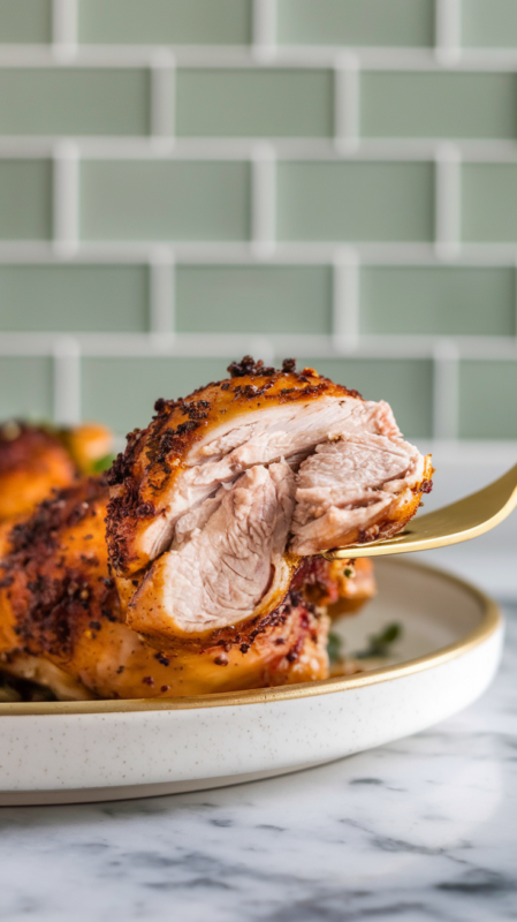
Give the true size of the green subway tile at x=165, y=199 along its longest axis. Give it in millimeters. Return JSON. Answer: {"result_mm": 131}
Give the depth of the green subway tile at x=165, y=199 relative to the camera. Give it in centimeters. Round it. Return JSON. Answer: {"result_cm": 96}
